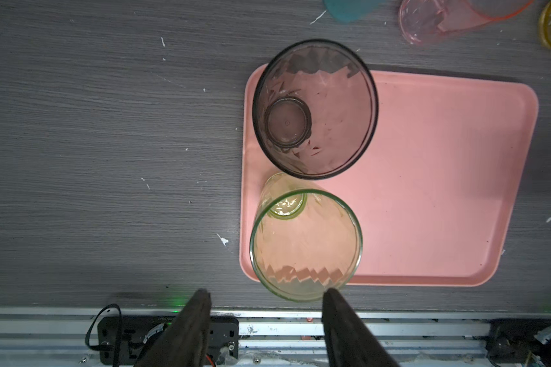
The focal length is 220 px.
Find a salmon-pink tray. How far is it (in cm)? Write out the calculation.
Position in the image: (429, 189)
Edges: (414, 285), (433, 76)
Span in pixels = √((433 - 414)² + (285 - 76)²) = 210 px
Actual span ≈ 27.8 cm
Distance from the camera = focal length · actual span / span in pixels = 220 · 27.8 / 210 = 29.1 cm
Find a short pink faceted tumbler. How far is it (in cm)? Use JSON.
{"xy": [461, 10], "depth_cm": 19.6}
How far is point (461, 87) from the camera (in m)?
0.283
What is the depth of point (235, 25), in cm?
25.7
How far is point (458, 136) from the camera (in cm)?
29.5
